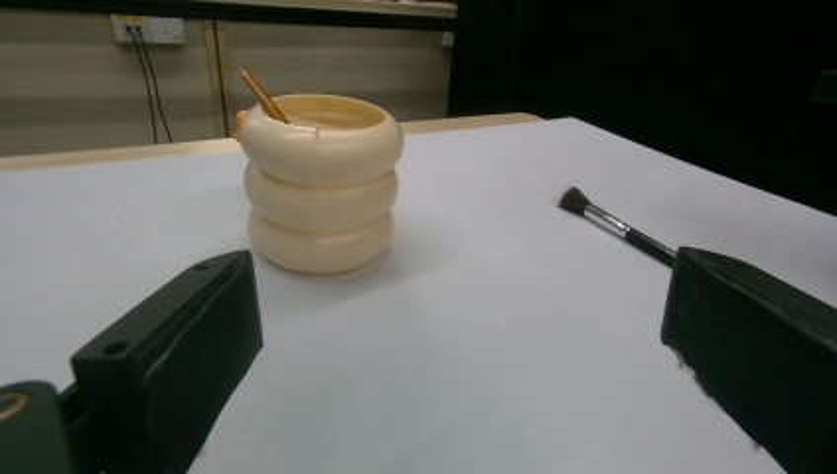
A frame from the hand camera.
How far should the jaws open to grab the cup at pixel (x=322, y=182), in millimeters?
98

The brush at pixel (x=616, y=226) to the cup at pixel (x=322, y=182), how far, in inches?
10.8

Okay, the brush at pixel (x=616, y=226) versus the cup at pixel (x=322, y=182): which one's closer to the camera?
cup

